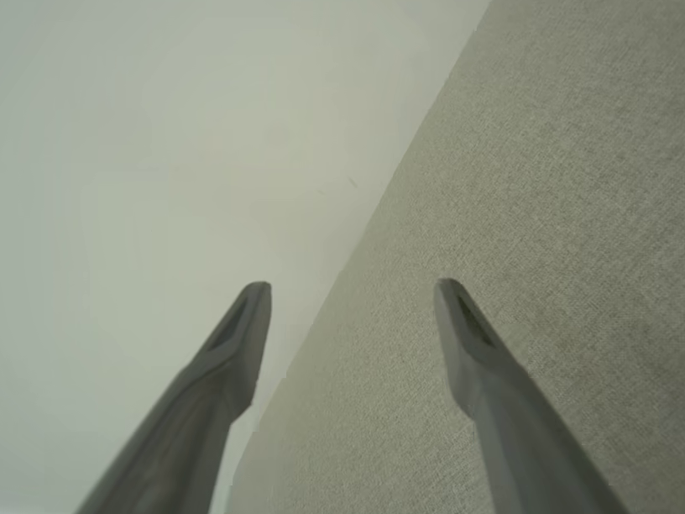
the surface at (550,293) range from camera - 7.0 inches
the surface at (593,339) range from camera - 6.0 inches
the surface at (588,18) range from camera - 8.4 inches
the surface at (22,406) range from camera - 33.4 inches
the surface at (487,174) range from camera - 9.9 inches
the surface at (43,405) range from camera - 33.5 inches
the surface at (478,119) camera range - 11.3 inches
